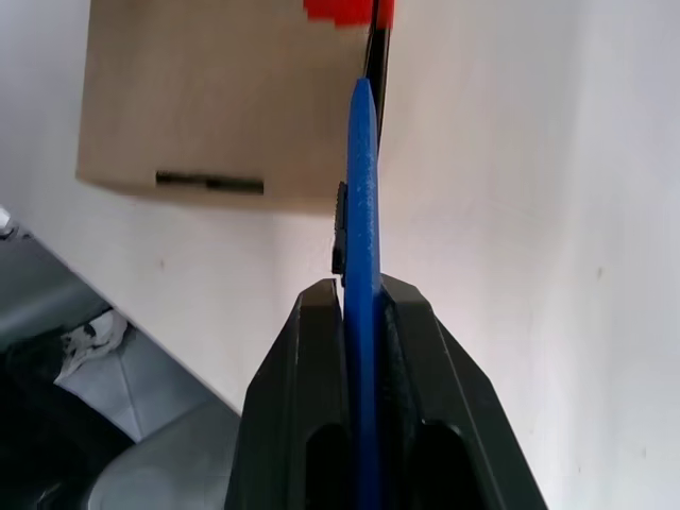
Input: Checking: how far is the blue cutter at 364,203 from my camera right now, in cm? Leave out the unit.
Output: 8.4
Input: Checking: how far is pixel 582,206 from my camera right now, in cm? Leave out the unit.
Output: 17.6
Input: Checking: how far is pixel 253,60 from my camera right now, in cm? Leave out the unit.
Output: 13.3
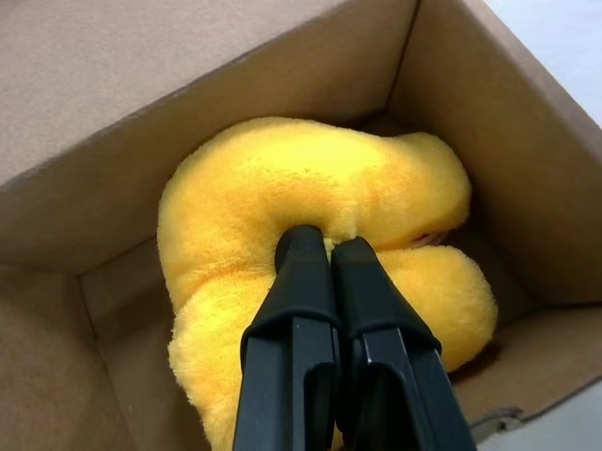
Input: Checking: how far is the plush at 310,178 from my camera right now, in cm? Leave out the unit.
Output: 9.4
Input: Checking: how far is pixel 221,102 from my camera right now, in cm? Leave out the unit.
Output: 9.7
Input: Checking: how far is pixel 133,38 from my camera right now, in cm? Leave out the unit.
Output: 9.5
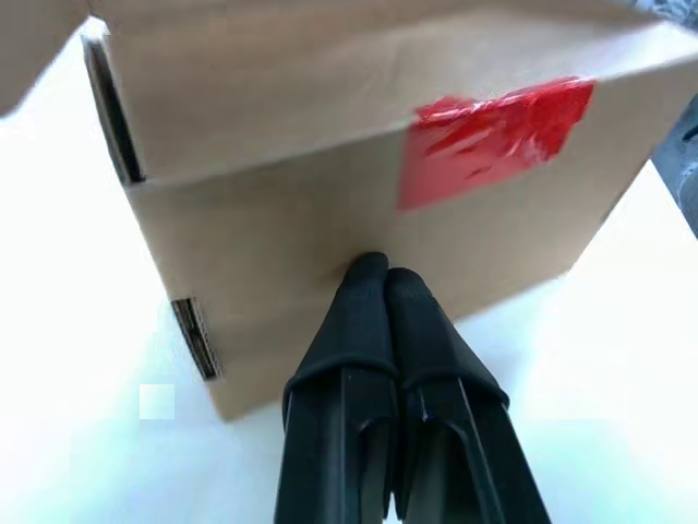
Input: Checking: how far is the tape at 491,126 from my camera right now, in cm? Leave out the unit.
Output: 8.3
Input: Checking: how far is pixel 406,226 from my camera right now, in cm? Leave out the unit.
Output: 9.3
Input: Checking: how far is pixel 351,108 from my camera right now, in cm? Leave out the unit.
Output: 8.0
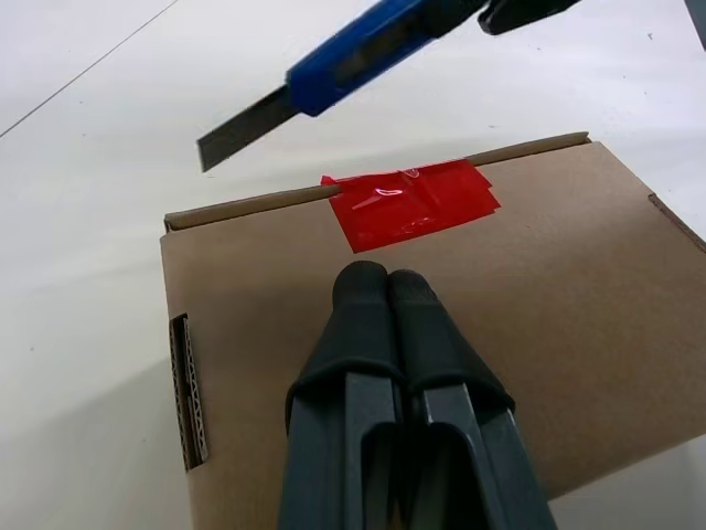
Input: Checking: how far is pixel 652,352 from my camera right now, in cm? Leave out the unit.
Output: 10.6
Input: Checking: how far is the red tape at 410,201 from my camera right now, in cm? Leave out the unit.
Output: 13.9
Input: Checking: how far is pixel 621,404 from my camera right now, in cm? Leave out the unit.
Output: 9.7
